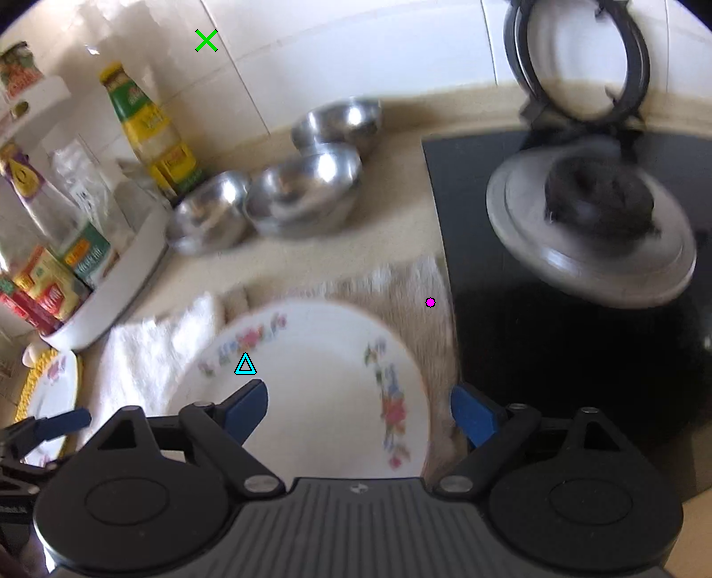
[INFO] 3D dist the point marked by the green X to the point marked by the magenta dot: 42 cm
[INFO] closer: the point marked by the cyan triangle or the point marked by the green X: The point marked by the cyan triangle
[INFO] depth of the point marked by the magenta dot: 22 cm
